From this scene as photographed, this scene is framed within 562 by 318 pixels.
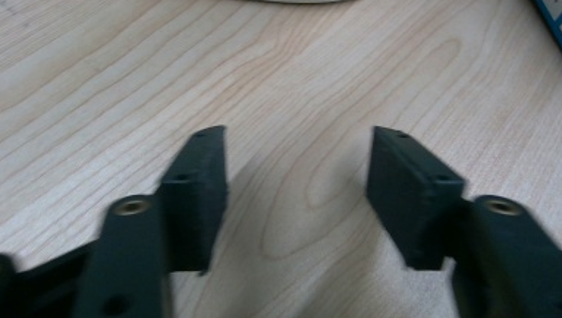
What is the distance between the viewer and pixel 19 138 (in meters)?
0.12

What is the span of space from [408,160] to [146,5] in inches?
5.52

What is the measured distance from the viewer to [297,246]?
0.10m

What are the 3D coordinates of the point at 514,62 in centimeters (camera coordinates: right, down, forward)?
(10.1, -4.2, 13.8)

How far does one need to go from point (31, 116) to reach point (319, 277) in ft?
0.40

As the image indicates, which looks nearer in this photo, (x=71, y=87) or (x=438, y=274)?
(x=438, y=274)

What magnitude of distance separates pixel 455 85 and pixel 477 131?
2.2cm

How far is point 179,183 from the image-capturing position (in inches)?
2.69

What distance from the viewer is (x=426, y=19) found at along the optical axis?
149mm

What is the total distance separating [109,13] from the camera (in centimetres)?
14.6

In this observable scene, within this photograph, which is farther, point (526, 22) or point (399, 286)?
point (526, 22)

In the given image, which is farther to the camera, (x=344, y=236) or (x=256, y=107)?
(x=256, y=107)

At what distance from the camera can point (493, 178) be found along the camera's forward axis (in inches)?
4.41

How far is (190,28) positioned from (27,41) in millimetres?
71

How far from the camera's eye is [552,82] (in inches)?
5.23

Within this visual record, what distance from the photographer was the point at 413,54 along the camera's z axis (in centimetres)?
13.9

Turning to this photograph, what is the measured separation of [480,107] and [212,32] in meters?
0.12

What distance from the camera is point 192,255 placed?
7.4cm

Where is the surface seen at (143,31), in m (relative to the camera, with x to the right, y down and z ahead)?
(-0.062, -0.057, 0.142)

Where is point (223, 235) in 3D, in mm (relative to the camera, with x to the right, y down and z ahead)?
(-18, 24, 101)

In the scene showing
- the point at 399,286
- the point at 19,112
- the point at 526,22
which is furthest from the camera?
the point at 526,22

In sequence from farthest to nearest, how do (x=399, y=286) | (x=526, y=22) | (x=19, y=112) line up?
1. (x=526, y=22)
2. (x=19, y=112)
3. (x=399, y=286)

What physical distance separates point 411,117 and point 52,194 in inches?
5.20
